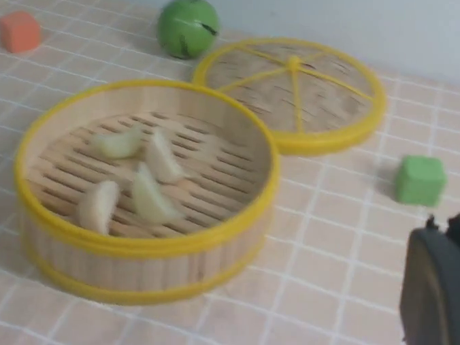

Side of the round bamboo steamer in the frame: left.
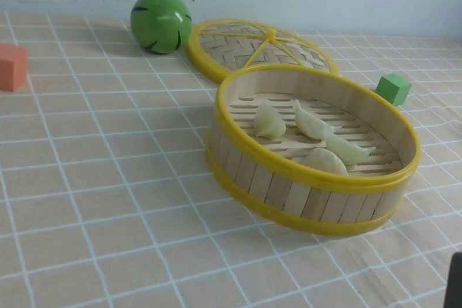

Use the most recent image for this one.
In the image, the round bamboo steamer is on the right.
